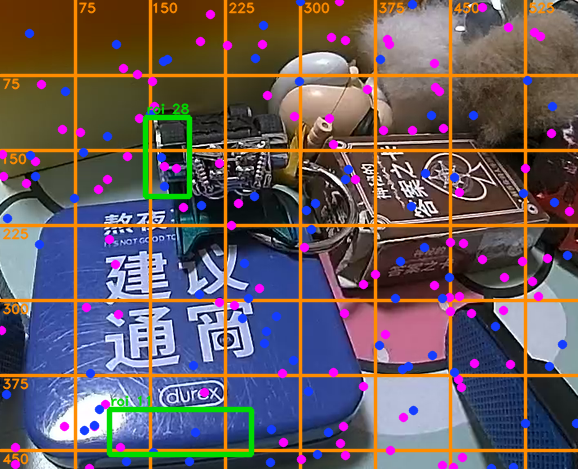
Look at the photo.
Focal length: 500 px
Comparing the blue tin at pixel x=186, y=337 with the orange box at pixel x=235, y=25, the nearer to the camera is the blue tin.
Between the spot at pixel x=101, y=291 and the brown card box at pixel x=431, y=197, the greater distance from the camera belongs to the brown card box at pixel x=431, y=197.
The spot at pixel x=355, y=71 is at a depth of 15cm.
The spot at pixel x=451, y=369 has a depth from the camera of 12cm.
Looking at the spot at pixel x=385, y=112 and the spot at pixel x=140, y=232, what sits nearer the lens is the spot at pixel x=140, y=232.
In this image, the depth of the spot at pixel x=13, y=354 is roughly 10cm.
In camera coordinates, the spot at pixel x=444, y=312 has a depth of 13cm.
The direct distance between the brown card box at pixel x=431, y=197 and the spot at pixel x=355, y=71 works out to 5cm.
